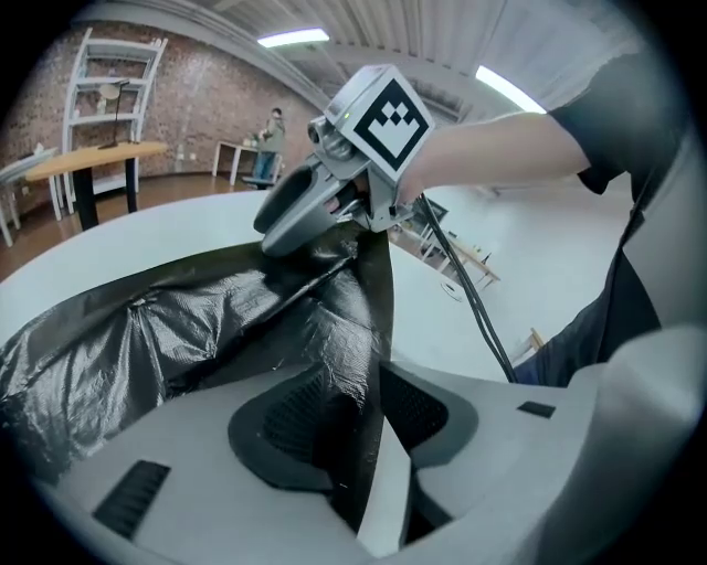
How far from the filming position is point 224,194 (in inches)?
10.66

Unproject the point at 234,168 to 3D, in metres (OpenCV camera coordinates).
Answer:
(-2.093, -2.023, 2.359)

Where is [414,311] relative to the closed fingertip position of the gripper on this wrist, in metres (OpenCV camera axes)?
(0.090, -0.003, 0.127)

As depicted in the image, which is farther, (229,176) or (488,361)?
(229,176)

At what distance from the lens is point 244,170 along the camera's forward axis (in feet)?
10.465

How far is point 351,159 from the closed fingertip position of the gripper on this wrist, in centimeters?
14.4

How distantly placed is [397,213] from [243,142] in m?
4.349

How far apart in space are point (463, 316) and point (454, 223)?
5278 mm

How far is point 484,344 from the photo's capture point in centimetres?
24.7

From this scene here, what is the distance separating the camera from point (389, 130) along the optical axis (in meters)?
0.094

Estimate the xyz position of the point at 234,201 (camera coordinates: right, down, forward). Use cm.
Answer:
(-22.0, -14.9, 26.7)

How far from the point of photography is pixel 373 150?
0.332 feet

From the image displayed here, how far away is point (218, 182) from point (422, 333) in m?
3.738

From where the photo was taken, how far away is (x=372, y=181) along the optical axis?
12.0cm

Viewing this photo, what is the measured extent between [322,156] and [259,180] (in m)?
1.103

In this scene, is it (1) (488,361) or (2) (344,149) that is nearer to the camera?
(2) (344,149)

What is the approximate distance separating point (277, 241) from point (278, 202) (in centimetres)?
7.2

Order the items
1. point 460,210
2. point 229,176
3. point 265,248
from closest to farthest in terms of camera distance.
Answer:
point 265,248 < point 229,176 < point 460,210

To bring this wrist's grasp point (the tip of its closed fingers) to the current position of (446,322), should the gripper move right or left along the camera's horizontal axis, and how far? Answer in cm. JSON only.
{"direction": "right", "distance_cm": 15.6}

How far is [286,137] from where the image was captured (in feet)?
11.760

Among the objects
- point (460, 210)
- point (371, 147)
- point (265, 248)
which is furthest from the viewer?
point (460, 210)

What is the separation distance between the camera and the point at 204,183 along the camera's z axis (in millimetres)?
2073

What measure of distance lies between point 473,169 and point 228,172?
14.826 ft

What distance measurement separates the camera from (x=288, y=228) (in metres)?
0.128

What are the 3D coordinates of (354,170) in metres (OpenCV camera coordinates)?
(0.004, -0.079, 0.109)

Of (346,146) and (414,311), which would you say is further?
(414,311)

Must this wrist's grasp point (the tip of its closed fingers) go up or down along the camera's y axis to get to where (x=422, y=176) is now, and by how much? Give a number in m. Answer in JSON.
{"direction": "up", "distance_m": 0.155}
